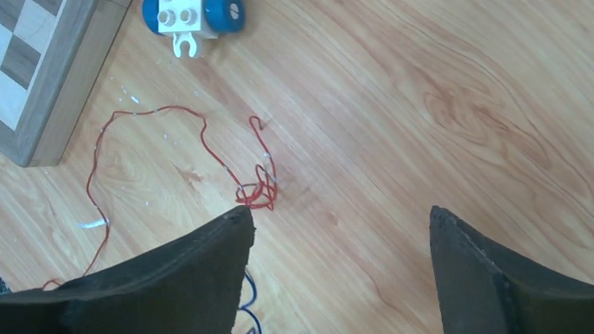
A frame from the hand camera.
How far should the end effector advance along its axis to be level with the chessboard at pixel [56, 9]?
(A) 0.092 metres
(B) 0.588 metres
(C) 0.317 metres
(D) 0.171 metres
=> (D) 0.171 metres
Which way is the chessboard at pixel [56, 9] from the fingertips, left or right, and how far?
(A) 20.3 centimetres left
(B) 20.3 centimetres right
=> (A) 20.3 centimetres left
